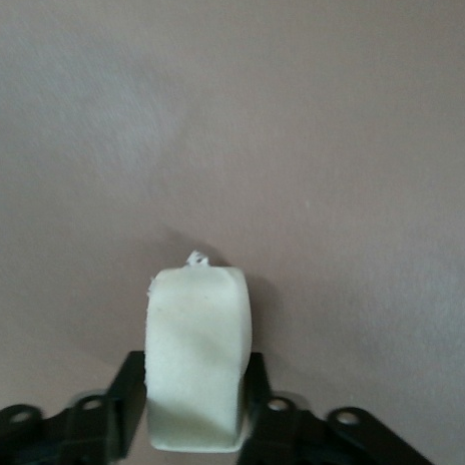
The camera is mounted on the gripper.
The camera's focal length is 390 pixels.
Report fingertip-to-bun at x=197, y=359 range.
Options: 1.5 inches | 0.9 inches
Answer: 1.5 inches
